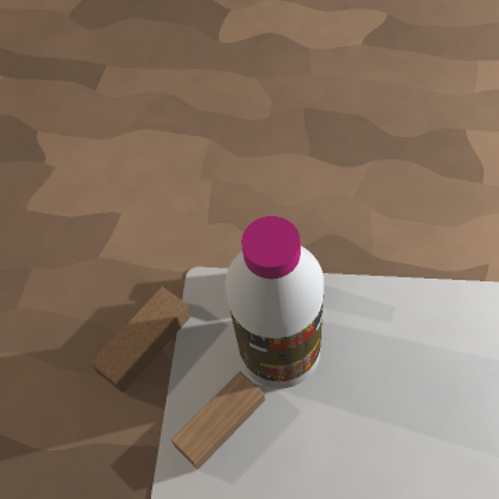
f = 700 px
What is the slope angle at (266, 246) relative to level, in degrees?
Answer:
0
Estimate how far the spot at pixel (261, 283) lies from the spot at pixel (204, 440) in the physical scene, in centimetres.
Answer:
13.2
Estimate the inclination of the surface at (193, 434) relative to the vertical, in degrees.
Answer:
90
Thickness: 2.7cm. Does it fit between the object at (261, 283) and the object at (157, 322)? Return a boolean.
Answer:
True
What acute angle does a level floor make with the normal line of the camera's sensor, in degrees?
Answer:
60
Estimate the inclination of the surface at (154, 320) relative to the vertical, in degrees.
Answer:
90
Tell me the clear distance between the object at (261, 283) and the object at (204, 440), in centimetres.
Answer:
0.5
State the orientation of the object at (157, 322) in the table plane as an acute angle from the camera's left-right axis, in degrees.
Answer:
51
